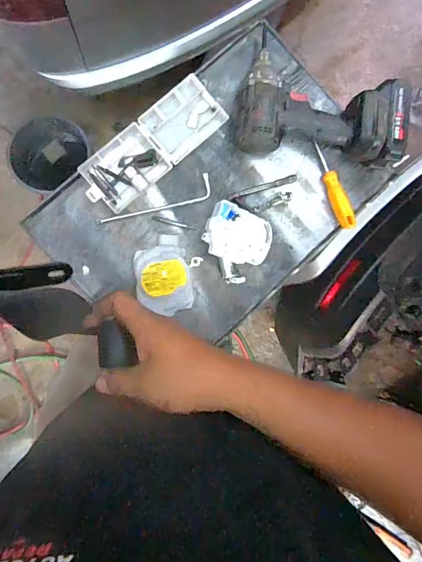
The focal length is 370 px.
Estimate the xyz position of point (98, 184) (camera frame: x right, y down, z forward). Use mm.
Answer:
(-162, -141, 507)

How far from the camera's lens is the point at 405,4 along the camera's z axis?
1389 millimetres

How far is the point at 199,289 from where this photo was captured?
1.803 feet

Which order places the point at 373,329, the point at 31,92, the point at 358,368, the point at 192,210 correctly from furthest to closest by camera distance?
the point at 358,368, the point at 31,92, the point at 373,329, the point at 192,210

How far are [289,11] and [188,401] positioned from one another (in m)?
1.602

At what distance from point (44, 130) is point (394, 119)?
1.087m

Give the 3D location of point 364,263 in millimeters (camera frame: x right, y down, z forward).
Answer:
(402, -57, 1017)

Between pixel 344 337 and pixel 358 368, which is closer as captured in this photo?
pixel 344 337

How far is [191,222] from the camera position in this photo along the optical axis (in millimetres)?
546

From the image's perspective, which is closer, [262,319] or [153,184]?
[153,184]

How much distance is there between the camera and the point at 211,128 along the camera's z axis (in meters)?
0.536

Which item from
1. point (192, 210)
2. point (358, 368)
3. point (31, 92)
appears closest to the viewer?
point (192, 210)

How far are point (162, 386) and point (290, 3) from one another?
5.293 feet

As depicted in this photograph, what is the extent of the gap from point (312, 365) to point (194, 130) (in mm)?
886

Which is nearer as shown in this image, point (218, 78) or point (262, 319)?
point (218, 78)

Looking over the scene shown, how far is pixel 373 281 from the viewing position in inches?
39.14

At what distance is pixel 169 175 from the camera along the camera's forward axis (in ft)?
1.740

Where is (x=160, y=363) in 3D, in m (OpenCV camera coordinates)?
(-0.045, 0.068, 0.336)

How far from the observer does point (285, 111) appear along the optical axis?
0.498 m

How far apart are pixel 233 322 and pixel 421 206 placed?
71.9cm

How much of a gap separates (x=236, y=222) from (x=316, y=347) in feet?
2.490

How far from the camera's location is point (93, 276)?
531mm

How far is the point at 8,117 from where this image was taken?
129.0 cm
